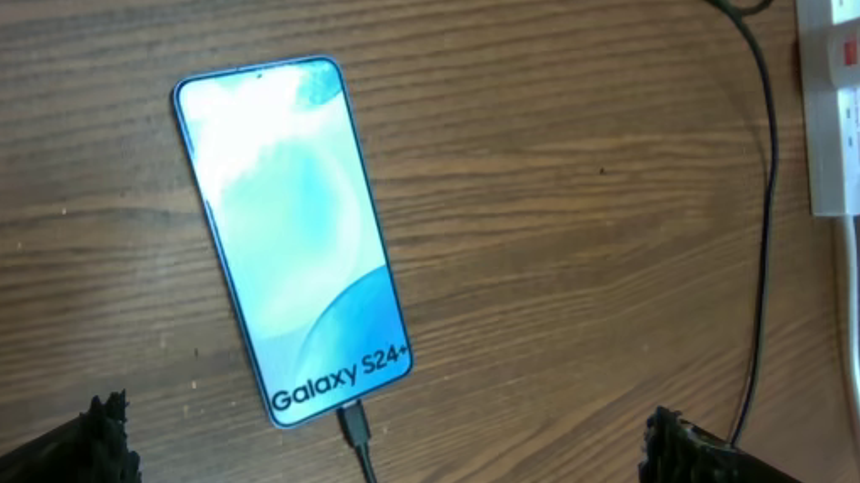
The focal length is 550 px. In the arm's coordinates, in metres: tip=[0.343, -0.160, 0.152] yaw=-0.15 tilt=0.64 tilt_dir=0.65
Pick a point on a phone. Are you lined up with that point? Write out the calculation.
Phone: at (264, 117)
Spot straight below the gripper: (218, 318)
Gap right in the picture: about 0.017 m
Gap up in the picture: about 0.088 m
Picture right, in the arm's axes = (cos(yaw), sin(yaw)) = (cos(-0.15), sin(-0.15)) = (0.989, -0.149)
Picture up, in the arm's axes = (-sin(yaw), cos(yaw)) = (0.149, 0.989)
Move = gap right * picture right + gap up * picture up = 0.017 * (0.989, -0.149) + 0.088 * (0.149, 0.989) = (0.030, 0.084) m
Target = tip + move = (0.343, -0.160) + (0.030, 0.084) = (0.373, -0.076) m
Distance to move = sqrt(0.030^2 + 0.084^2) = 0.089 m
Lined up (within 0.02 m)? 0.089 >= 0.02, so no
